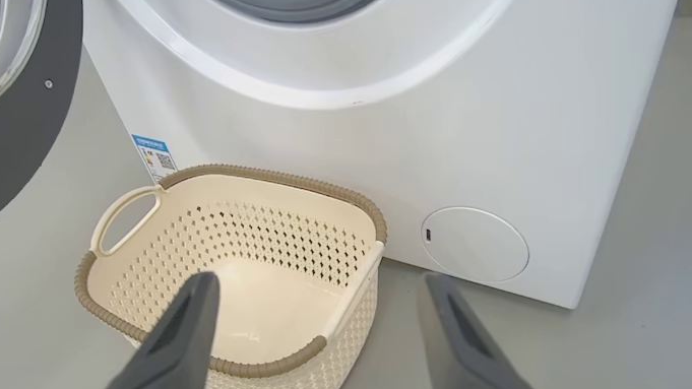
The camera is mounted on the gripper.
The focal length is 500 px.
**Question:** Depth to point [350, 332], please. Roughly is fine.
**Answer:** I'd estimate 42 centimetres.

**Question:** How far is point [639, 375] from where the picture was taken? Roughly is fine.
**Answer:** Maybe 47 centimetres.

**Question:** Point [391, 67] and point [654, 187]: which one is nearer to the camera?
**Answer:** point [391, 67]

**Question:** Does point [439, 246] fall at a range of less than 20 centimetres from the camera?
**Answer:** no

